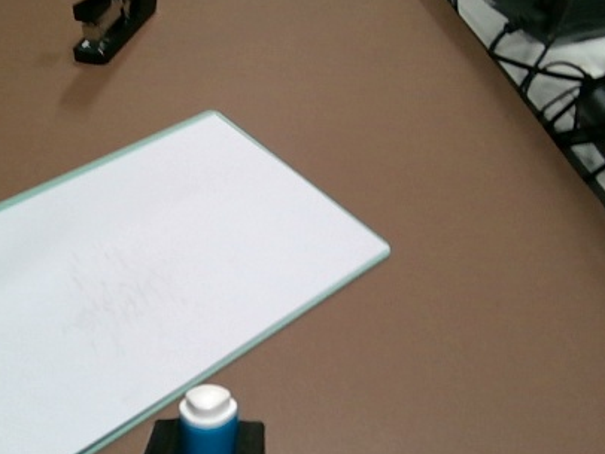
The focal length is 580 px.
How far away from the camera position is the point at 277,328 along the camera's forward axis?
0.36 m

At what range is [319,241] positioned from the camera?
1.380ft

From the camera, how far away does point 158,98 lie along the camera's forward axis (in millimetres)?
540

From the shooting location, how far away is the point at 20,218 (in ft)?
1.36

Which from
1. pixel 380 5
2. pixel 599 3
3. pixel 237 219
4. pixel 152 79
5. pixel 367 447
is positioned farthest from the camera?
pixel 380 5

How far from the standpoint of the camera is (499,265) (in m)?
0.42

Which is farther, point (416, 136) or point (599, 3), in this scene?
point (599, 3)

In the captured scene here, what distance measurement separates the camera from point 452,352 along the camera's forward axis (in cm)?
36.4

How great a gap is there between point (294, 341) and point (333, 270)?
0.07 m

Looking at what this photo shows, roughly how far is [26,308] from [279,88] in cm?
31.8

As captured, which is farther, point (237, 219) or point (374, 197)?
point (374, 197)

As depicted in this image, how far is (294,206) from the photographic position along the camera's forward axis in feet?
1.46

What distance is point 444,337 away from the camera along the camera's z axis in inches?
14.63

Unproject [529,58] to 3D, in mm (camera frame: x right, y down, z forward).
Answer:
(237, -176, 633)

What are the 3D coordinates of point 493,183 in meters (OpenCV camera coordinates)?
(0.153, -0.034, 0.482)

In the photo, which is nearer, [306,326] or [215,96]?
[306,326]

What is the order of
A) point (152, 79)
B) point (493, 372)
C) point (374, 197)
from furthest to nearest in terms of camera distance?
point (152, 79)
point (374, 197)
point (493, 372)

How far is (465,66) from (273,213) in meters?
0.30

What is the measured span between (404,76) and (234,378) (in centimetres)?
37.6

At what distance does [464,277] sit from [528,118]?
0.22m

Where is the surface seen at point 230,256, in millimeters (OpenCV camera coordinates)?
(-51, 21, 403)

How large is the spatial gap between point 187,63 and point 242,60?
2.23 inches

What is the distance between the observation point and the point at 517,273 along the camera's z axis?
41.5cm
